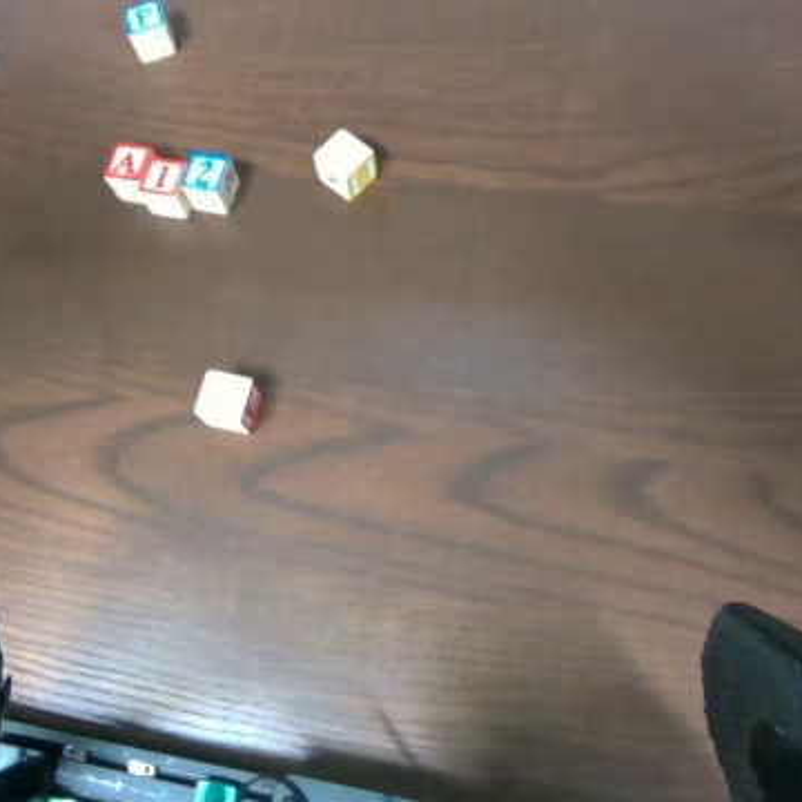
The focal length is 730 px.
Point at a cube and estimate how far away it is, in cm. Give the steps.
Position in the image: (344, 159)
Edge pixels: (325, 142), (366, 183)
Apparent size = √((366 - 325)² + (183 - 142)²) = 58 px
Actual size ≈ 4.0 cm
Distance = focal length × actual size / apparent size = 730 × 4.0 / 58 = 50.3 cm
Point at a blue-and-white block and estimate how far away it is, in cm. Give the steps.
Position in the image: (210, 177)
Edge pixels: (209, 152), (209, 212)
Apparent size = 212 - 152 = 60 px
Actual size ≈ 4.1 cm
Distance = focal length × actual size / apparent size = 730 × 4.1 / 60 = 49.9 cm
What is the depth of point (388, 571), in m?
0.43
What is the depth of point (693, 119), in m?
0.50
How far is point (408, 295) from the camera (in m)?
0.49
